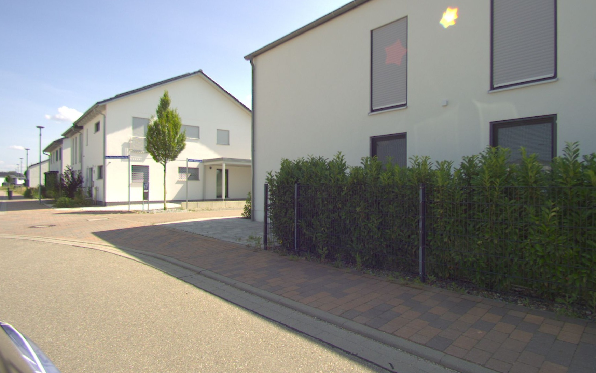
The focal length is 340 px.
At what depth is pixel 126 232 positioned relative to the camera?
1034 cm

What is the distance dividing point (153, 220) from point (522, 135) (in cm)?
1272

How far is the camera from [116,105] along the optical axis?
21235 millimetres

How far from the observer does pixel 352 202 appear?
220 inches

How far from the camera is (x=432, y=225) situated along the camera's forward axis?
472 centimetres

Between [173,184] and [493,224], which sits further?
[173,184]

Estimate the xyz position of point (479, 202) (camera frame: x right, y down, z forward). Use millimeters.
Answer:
(2390, 204, 4469)

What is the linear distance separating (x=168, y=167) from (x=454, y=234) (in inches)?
860

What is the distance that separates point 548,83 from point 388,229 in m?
3.87

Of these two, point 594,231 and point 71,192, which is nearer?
point 594,231

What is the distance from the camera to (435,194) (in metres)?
4.64

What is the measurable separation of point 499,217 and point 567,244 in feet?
2.33

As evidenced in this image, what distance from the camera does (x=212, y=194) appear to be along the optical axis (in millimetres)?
25437

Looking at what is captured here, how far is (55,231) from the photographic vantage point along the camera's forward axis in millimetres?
10862

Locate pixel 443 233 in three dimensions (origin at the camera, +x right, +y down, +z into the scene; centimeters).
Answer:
(197, 62, 460)

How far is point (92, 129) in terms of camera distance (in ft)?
80.0

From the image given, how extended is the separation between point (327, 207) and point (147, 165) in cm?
1959

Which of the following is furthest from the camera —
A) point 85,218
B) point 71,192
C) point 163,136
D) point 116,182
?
point 71,192

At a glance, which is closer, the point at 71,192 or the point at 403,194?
the point at 403,194

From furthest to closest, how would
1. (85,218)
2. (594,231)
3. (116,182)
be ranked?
(116,182) → (85,218) → (594,231)

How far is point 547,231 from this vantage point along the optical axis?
3.73m

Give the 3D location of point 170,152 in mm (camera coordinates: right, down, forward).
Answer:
(-6935, -1770, 18549)

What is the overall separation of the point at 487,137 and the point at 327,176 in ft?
10.7
